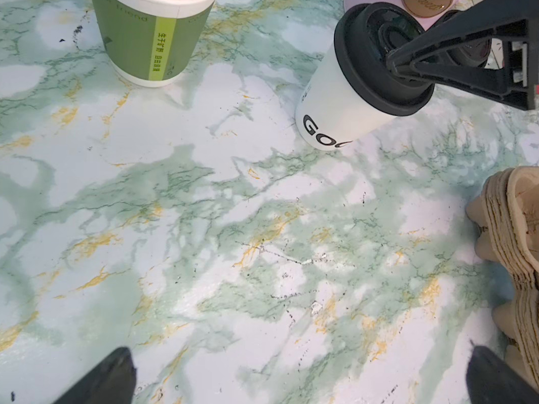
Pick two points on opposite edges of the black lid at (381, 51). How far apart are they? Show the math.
Real size: about 7.8 cm
Edges: (372, 4), (393, 114)
Size in pixels = sqrt((393 - 372)^2 + (114 - 4)^2) = 112 px
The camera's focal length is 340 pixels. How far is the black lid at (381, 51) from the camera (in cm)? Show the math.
Depth = focal length * real size / size in pixels = 340 * 7.8 / 112 = 23.7 cm
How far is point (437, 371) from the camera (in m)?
0.32
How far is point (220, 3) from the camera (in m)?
0.34
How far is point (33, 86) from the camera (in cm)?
24.9
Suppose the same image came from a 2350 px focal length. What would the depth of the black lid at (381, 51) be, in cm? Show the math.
Depth = focal length * real size / size in pixels = 2350 * 7.8 / 112 = 163.7 cm
